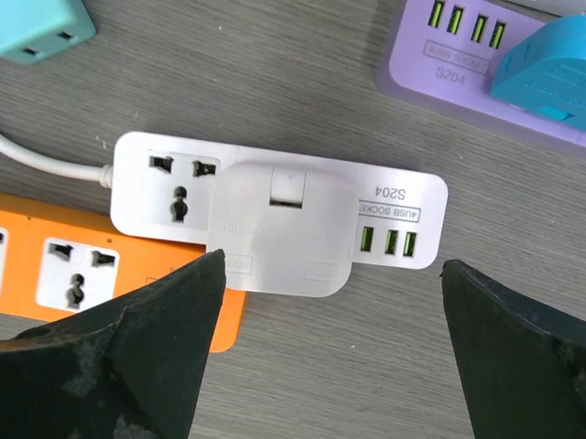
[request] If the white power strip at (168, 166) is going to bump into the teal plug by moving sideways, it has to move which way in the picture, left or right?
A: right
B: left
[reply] B: left
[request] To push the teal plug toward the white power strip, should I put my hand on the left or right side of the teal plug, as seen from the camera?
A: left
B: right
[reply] A: left
